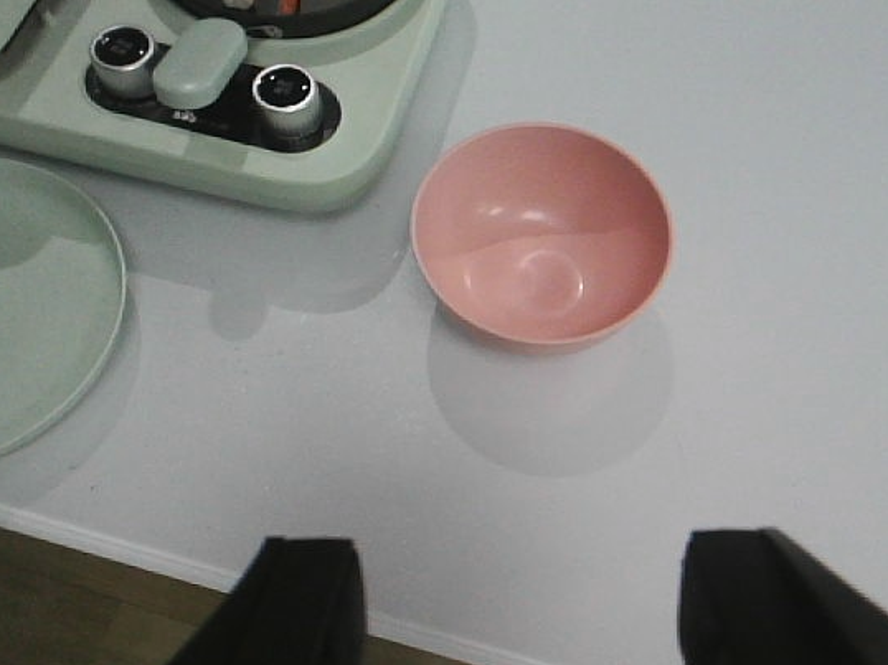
What width must the gripper clear to close on the silver knob at (286, 93)? Use centimetres. Round it. Just the number.
3
What's the z-distance of the pink bowl from the camera? Use centimetres. Round it. Just the number.
45
